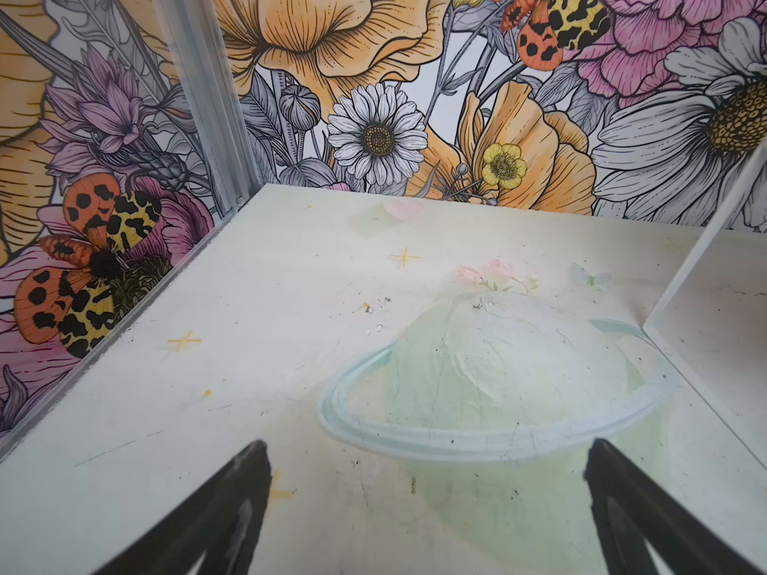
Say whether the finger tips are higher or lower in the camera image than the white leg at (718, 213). The finger tips are lower in the camera image.
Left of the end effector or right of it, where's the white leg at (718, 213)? Easy: right.
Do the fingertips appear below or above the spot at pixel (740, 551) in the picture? The fingertips appear above the spot at pixel (740, 551) in the picture.
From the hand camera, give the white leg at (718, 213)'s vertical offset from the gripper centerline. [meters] About 0.026 m up.
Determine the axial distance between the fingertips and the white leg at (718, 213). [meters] Roughly 0.148 m ahead of the tips.
